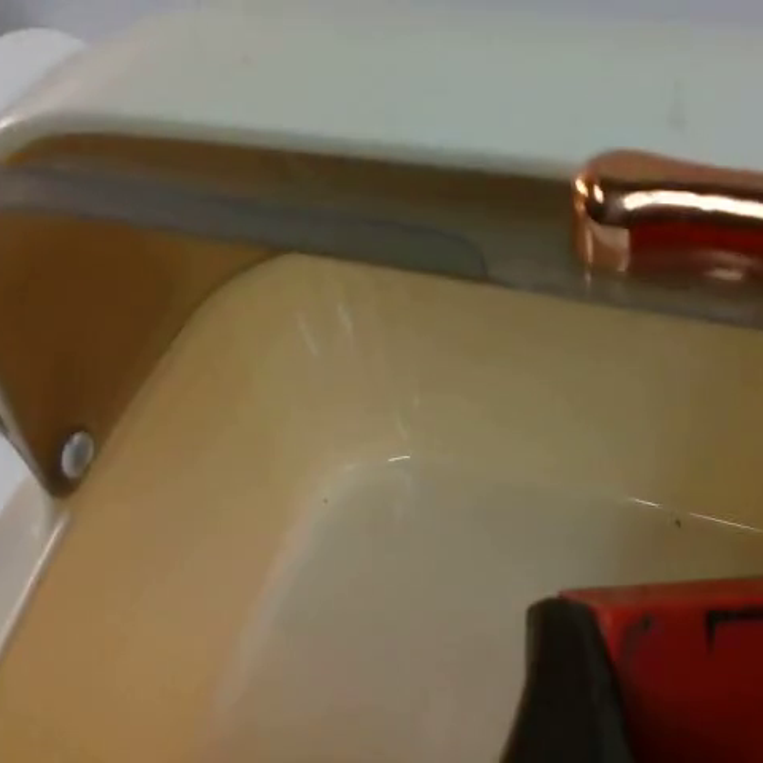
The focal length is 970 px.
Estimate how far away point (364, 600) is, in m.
0.38
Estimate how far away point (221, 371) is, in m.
0.32
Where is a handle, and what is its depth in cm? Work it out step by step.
Pixel: (652, 213)
Opposite edges: (735, 280), (751, 173)
Size in the image = sqrt((751 - 735)^2 + (280 - 173)^2) = 108 px
Physical size: about 1.5 cm
Distance = focal length * physical size / size in the image = 970 * 1.5 / 108 = 13.5 cm
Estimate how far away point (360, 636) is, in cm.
37.4
